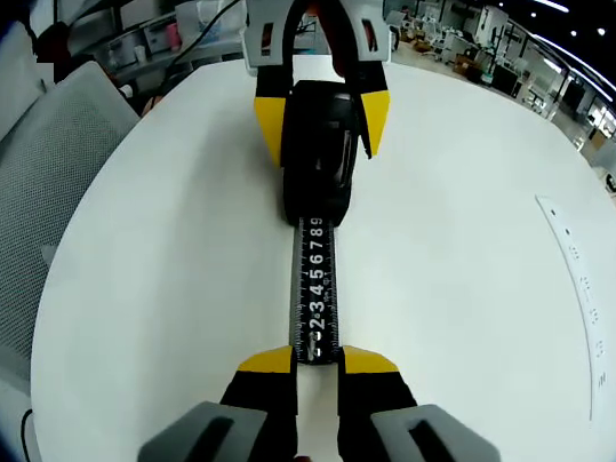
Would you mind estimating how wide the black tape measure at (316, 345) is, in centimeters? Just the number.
2.4
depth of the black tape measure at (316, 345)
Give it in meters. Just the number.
0.115
